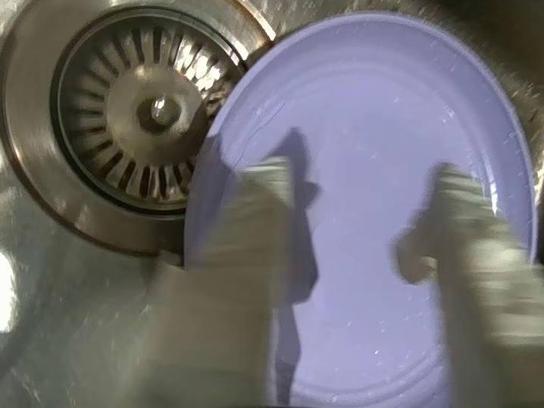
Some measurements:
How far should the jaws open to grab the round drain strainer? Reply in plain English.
Looks like 5.9 cm.
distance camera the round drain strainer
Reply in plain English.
I'd estimate 19.3 cm.
